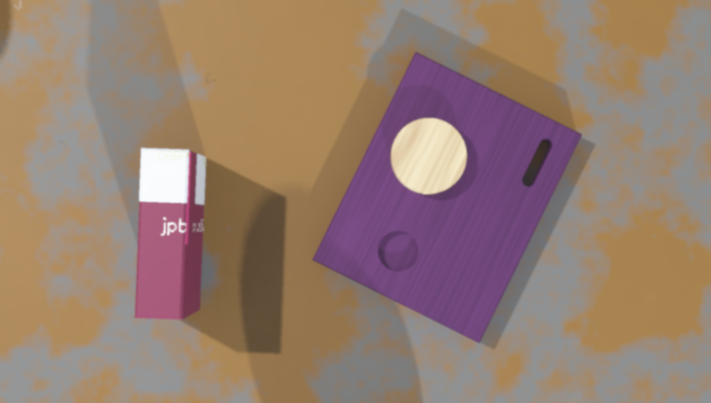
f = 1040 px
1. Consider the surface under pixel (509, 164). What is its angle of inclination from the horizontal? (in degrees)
approximately 0 deg
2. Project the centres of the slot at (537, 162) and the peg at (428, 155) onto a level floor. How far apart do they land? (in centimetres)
approximately 3.9 centimetres
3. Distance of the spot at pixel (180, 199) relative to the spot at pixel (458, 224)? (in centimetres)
approximately 9.9 centimetres
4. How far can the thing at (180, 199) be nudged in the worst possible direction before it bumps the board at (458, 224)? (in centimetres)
approximately 4.0 centimetres
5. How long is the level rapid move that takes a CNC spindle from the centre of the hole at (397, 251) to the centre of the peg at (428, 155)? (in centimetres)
approximately 3.5 centimetres
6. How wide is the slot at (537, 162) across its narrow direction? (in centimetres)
approximately 0.5 centimetres
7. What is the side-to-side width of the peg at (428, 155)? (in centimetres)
approximately 2.6 centimetres
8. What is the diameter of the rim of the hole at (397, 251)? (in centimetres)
approximately 1.4 centimetres
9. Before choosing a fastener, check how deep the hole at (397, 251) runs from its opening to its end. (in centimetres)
approximately 0.3 centimetres
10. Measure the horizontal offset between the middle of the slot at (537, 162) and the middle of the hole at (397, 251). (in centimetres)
approximately 5.9 centimetres
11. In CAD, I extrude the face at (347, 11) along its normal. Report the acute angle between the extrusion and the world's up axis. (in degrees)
approximately 0 deg
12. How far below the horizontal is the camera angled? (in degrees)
approximately 89 deg
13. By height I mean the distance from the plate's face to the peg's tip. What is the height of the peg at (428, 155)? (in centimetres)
approximately 0.6 centimetres
